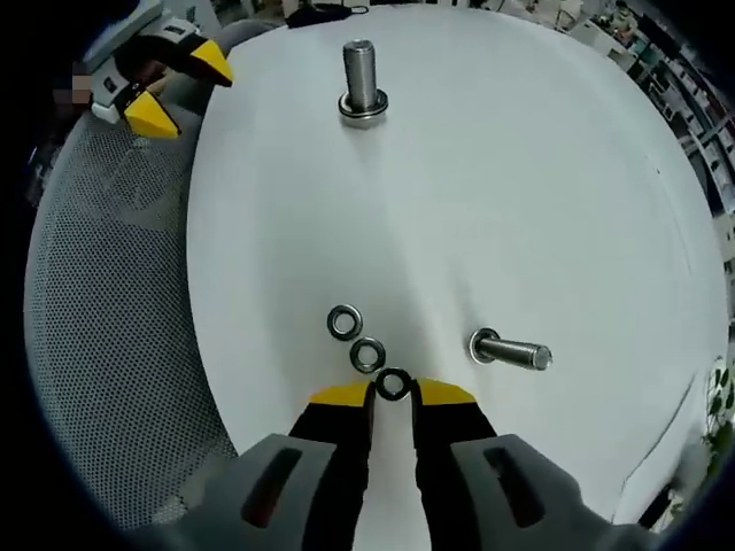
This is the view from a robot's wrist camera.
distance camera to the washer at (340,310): 0.131 meters.
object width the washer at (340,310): 0.020 meters.
